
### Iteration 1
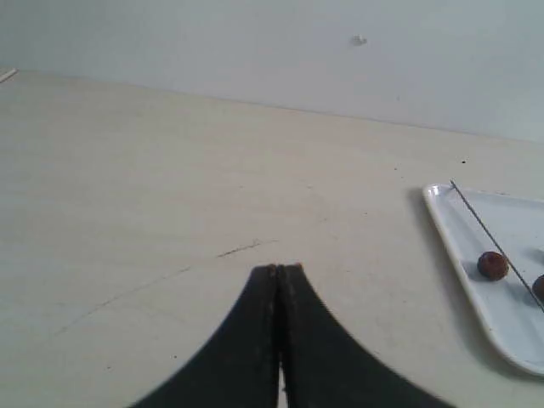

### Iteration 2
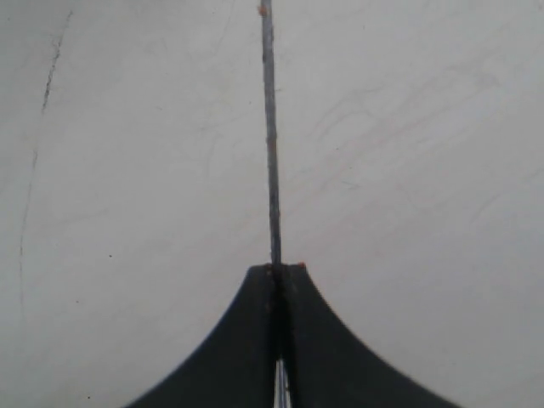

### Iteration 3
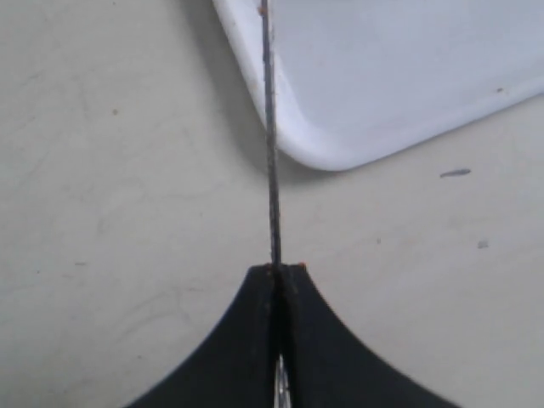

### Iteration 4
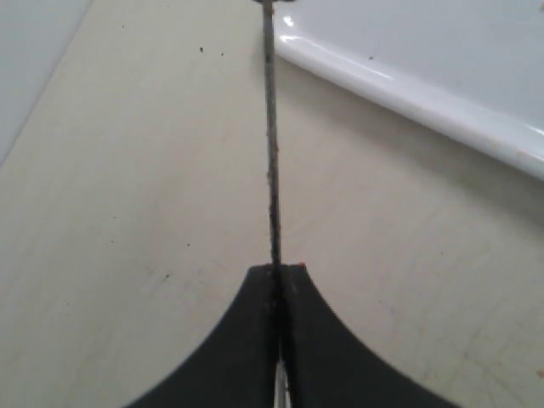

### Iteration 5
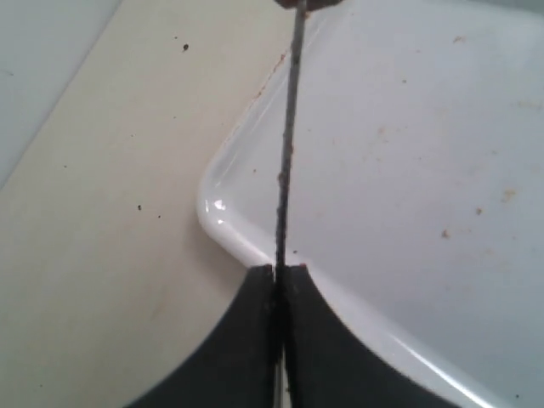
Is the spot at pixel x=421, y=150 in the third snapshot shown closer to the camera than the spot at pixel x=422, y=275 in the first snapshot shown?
yes
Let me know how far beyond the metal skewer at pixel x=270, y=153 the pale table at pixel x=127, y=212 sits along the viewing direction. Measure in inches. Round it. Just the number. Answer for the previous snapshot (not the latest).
2
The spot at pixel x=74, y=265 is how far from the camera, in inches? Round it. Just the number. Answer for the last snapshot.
11
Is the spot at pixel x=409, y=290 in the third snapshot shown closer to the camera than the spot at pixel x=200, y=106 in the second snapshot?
yes
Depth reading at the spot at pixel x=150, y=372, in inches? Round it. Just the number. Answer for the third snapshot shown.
7
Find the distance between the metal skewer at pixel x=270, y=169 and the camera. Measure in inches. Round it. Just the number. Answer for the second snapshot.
9
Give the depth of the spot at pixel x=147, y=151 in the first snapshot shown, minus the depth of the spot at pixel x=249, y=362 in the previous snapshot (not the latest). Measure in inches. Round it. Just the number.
17
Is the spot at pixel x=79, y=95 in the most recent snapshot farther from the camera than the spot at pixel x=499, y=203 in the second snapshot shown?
yes
